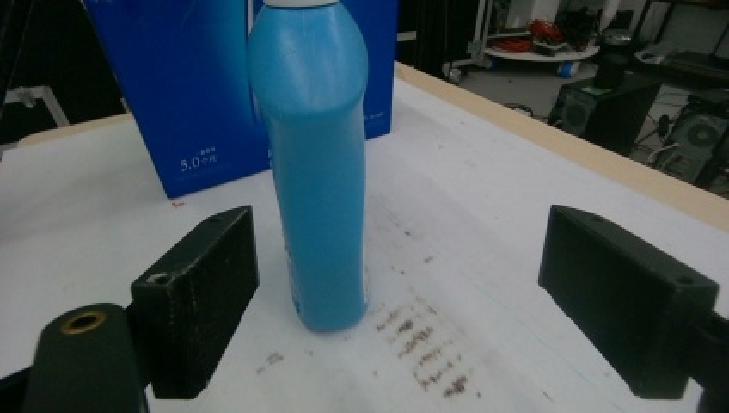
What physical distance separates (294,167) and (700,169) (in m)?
1.644

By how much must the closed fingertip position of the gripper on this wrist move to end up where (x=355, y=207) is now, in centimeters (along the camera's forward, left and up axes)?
(6.8, 1.3, 0.6)

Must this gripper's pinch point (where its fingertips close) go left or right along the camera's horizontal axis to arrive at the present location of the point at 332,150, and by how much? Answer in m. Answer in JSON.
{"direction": "left", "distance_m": 0.022}

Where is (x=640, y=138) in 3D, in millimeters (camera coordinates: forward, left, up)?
(1753, -1307, 318)

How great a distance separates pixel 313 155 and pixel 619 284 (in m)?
0.112

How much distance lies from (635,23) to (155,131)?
351.3cm

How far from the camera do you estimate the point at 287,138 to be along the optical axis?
14.7 cm

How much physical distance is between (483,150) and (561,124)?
4.271ft

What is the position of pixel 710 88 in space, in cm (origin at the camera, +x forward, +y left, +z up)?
(234.4, -218.7, 73.9)

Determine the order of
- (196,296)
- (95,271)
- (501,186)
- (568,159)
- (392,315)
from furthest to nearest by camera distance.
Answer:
1. (568,159)
2. (501,186)
3. (95,271)
4. (392,315)
5. (196,296)

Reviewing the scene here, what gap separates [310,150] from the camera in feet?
0.494

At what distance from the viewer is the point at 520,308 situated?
9.45 inches

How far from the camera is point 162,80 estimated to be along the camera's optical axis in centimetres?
28.5

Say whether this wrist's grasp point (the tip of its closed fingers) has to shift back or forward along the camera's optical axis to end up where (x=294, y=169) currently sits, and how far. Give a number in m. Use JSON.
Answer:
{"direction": "forward", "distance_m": 0.045}

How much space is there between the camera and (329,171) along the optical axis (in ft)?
0.524

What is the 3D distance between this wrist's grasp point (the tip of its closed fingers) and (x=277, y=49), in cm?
8.0

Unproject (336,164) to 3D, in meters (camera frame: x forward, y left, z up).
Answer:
(0.159, 0.012, 0.018)

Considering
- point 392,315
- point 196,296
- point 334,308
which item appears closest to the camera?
point 196,296

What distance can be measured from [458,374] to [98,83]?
187.3cm

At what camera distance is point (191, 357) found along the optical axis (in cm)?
6.8

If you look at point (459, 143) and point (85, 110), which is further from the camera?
point (85, 110)

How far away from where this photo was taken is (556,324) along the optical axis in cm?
23.0

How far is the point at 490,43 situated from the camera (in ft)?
8.450

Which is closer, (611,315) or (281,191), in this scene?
(611,315)

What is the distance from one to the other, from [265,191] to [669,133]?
1.585 m

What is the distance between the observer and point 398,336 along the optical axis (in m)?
0.226
